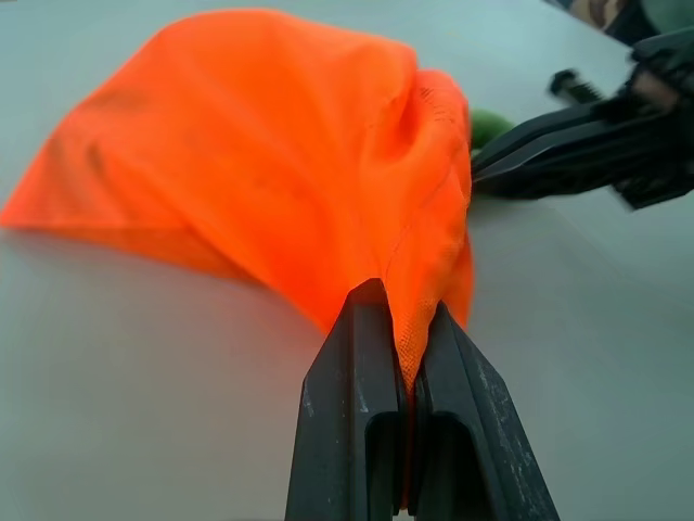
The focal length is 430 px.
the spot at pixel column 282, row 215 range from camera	13.7cm
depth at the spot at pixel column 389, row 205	9.2cm
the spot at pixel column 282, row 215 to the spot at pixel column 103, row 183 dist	6.6cm
